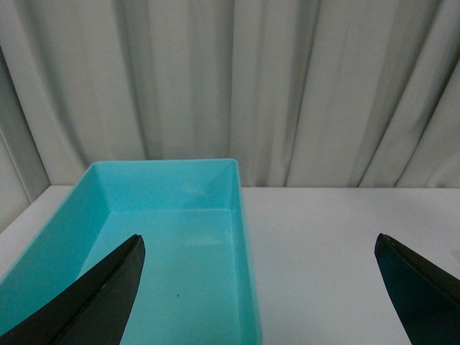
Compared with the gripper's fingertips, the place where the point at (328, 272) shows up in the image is lower.
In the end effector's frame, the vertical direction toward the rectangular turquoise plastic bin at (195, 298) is down.
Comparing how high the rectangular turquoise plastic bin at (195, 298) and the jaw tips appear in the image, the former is lower.
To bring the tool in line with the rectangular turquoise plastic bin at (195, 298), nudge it left.
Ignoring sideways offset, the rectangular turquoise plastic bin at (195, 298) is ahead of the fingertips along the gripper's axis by 159 mm.
